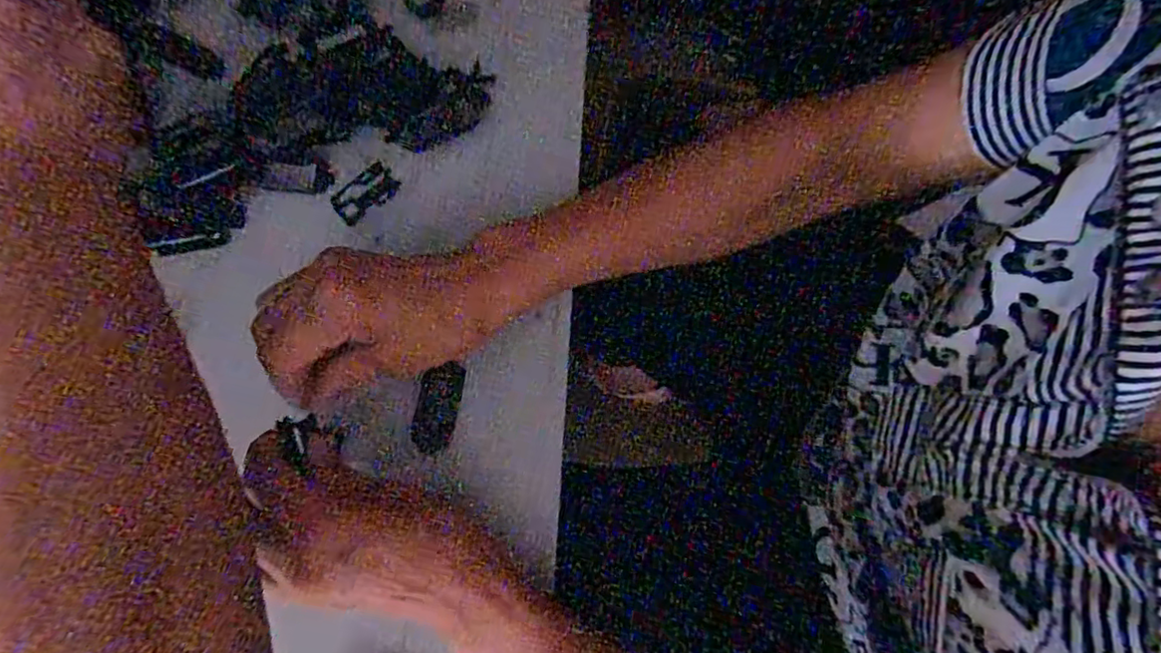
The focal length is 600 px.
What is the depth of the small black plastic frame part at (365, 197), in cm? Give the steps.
Edges: (335, 214), (393, 172)
Actual size ≈ 4.3 cm
Size in the image = √((393 − 335)² + (214 − 172)²) = 72 px
Distance = focal length × actual size ÷ size in the image = 600 × 4.3 ÷ 72 = 35.8 cm
